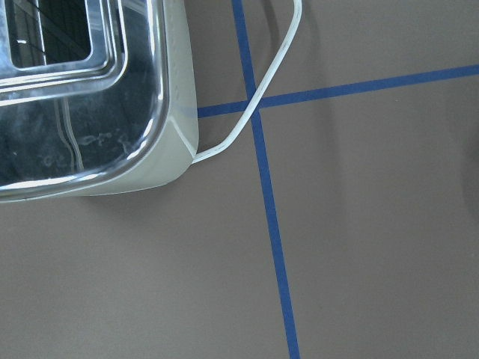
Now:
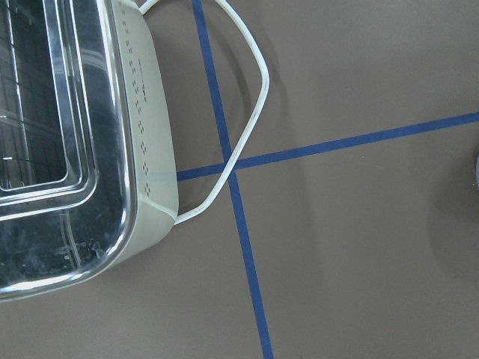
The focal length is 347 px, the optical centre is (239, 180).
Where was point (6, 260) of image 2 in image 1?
[19, 149]
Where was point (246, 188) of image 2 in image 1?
[270, 129]
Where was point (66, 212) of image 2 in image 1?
[90, 96]
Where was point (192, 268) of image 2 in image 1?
[210, 211]
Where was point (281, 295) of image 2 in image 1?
[303, 242]
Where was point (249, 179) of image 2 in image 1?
[273, 119]
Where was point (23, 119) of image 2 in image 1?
[38, 8]
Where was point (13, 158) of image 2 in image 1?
[26, 43]
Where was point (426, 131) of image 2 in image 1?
[466, 75]
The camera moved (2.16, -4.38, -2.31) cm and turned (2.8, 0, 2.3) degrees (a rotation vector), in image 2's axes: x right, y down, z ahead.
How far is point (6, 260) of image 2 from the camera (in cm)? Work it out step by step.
Same point in image 1: (19, 149)
Lens distortion: small
Without the rotation = (19, 149) rotated by (-2.8, 0, -2.3) degrees = (19, 175)
Disparity in y = 175 - 260 = -85 px
Pixels from centre = 175 - 180 = -5 px
Depth = (focal length * move down - pixels from centre * move ahead) / disparity = (347 * (-4.38) - (-5) * (-2.31)) / (-85) = (-1519.86 - 11.55) / (-85) = -1531.41 / (-85) = 18.0 cm
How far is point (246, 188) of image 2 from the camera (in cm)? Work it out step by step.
Same point in image 1: (270, 129)
Lens distortion: small
Without the rotation = (270, 129) rotated by (-2.8, 0, -2.3) degrees = (268, 145)
Disparity in y = 145 - 188 = -43 px
Pixels from centre = 145 - 180 = -35 px
Depth = (focal length * move down - pixels from centre * move ahead) / disparity = (347 * (-4.38) - (-35) * (-2.31)) / (-43) = (-1519.86 - 80.85) / (-43) = -1600.71 / (-43) = 37.2 cm
